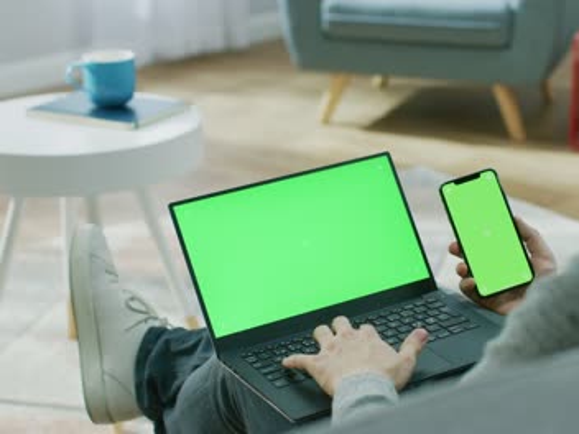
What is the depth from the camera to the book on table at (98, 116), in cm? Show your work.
Edges: (33, 106), (178, 113)
Physical size parallel to the image plane ≈ 26.1 cm
Apparent size = √((178 - 33)² + (113 - 106)²) = 145 px
Focal length ≈ 1200 px
Depth = focal length · physical size / apparent size = 1200 · 26.1 / 145 = 216.0 cm
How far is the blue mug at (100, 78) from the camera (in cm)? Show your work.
Edges: (65, 78), (136, 78)
Physical size parallel to the image plane ≈ 12.7 cm
Apparent size = 136 - 65 = 71 px
Depth = focal length · physical size / apparent size = 1200 · 12.7 / 71 = 214.6 cm
